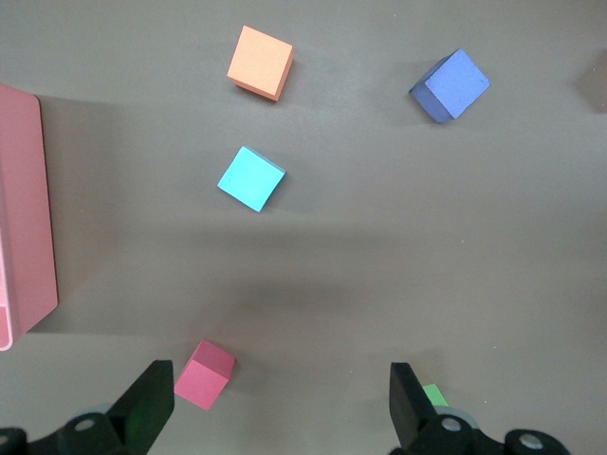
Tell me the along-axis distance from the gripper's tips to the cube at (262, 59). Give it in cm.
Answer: 28.0 cm
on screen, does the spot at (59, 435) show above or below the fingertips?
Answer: below
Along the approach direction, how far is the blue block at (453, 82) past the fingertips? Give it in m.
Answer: 0.292 m
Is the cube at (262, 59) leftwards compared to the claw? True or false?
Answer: true
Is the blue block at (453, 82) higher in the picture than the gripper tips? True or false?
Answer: true
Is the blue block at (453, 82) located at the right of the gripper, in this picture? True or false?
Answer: true
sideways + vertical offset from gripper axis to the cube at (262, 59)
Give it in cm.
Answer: left by 4.1 cm, up by 23.8 cm
